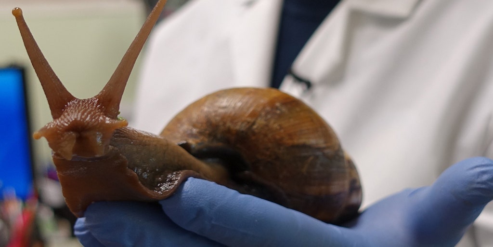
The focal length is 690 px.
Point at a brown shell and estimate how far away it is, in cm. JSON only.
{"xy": [271, 150], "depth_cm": 29.8}
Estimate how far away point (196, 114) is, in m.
0.309
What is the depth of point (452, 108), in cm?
36.4
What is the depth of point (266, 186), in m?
0.301
